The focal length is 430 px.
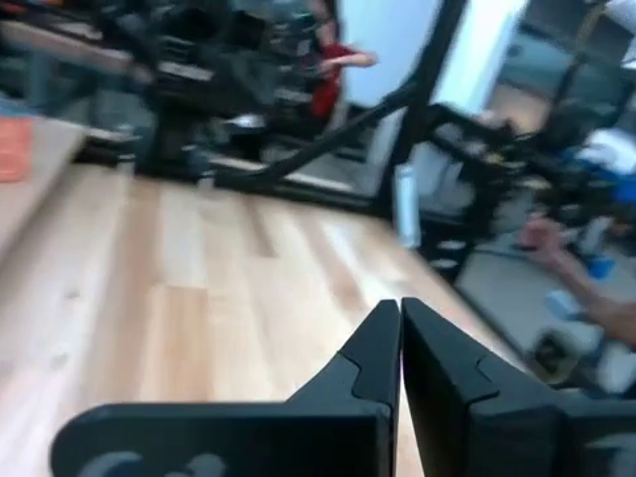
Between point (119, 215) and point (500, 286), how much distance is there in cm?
296.6

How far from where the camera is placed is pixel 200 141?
676 millimetres

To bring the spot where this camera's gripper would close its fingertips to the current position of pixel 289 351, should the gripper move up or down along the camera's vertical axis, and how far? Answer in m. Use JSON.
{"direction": "down", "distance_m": 0.075}

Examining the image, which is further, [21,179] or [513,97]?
[513,97]

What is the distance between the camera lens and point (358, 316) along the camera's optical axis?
0.45 m

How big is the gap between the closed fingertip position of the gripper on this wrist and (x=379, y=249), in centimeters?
55.5

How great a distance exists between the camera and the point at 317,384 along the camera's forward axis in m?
0.06

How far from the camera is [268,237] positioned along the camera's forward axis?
57.7 centimetres

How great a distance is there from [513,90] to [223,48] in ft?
15.93

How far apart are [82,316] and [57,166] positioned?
20.9 cm

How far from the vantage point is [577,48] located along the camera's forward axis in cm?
441.8

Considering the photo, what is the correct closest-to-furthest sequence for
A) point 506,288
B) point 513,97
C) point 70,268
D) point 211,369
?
point 211,369 < point 70,268 < point 506,288 < point 513,97

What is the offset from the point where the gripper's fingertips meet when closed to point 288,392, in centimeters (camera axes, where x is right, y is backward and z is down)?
(-4.2, -21.2, 9.4)

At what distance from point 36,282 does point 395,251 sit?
0.47 m

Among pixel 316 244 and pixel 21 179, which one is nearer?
pixel 21 179

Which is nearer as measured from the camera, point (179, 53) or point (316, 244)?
point (179, 53)

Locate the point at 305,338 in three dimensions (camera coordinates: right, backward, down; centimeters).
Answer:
(-1.0, -38.9, 9.0)

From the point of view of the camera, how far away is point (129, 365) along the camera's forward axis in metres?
0.30

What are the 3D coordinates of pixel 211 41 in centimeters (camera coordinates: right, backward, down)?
(-11.6, -48.6, -21.7)

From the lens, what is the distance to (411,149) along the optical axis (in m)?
0.75

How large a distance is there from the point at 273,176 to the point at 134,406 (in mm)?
709

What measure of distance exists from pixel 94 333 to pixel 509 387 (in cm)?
32.9

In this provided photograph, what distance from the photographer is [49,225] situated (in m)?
0.45

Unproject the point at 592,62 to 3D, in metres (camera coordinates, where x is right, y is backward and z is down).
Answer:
(3.017, -4.424, -1.932)

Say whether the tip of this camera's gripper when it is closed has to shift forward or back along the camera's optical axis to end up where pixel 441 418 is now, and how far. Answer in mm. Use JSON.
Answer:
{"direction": "back", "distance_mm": 38}

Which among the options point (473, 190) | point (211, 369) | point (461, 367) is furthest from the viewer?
point (473, 190)

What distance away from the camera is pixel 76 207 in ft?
1.65
